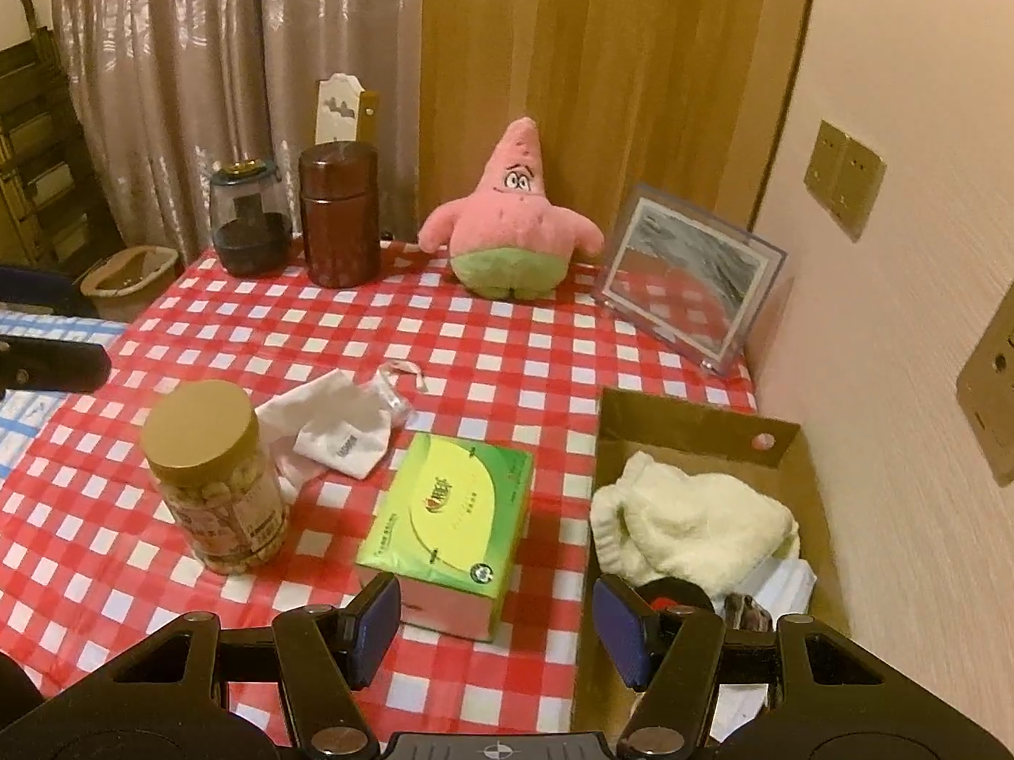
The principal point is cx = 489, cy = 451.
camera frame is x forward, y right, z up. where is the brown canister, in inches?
[24.9, -7.8, 12.6]

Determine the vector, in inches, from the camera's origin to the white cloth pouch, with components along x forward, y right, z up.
[19.2, -5.8, 1.1]

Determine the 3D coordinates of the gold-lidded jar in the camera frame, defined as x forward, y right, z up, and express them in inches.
[13.2, -7.5, -0.4]

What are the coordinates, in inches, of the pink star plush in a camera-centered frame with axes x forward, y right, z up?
[24.1, 1.0, 11.7]

